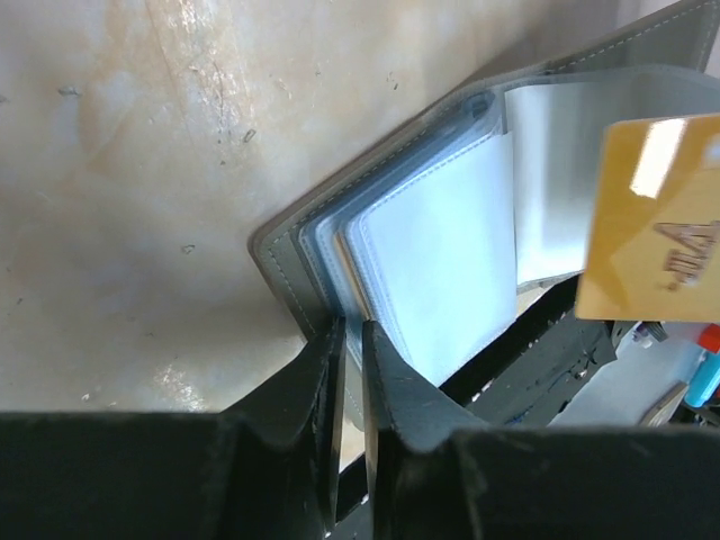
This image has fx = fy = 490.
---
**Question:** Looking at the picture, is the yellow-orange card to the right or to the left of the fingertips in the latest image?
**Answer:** Right.

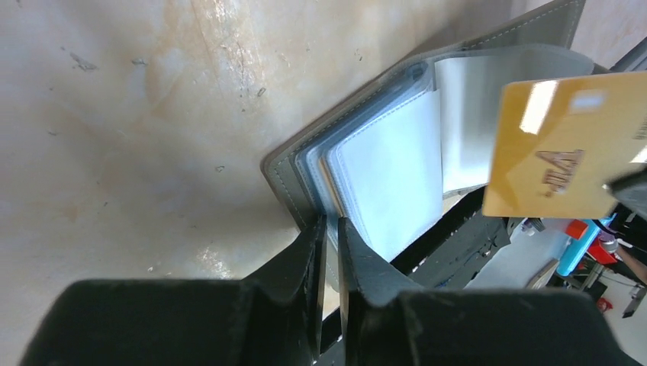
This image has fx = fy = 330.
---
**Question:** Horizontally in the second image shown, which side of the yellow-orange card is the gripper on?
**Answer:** Left.

